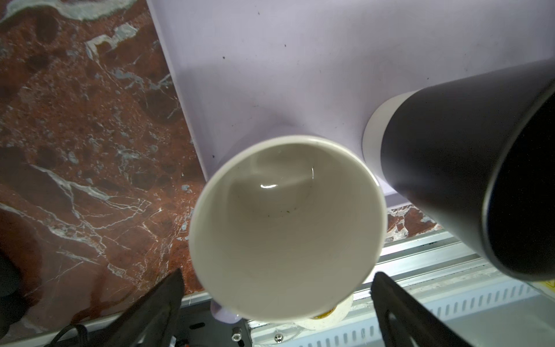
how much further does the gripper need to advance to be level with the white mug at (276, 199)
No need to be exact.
3 inches.

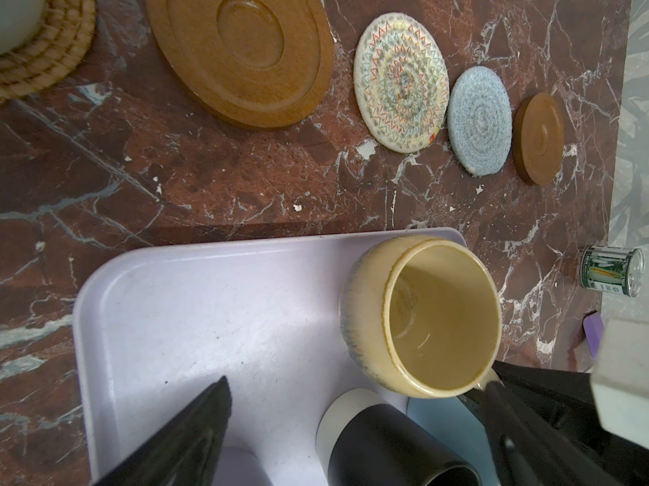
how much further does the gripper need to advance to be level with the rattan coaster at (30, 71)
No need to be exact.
3 inches.

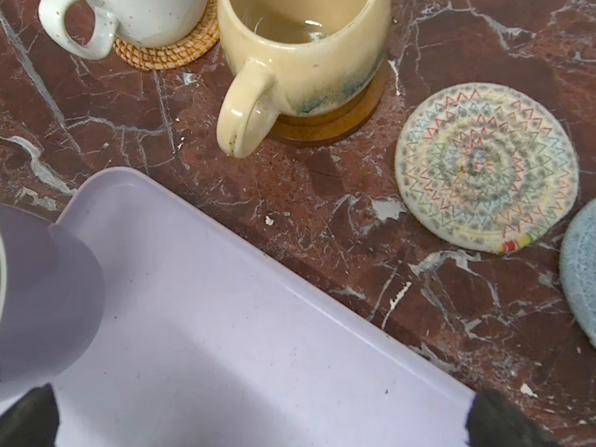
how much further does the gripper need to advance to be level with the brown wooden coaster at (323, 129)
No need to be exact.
8 inches.

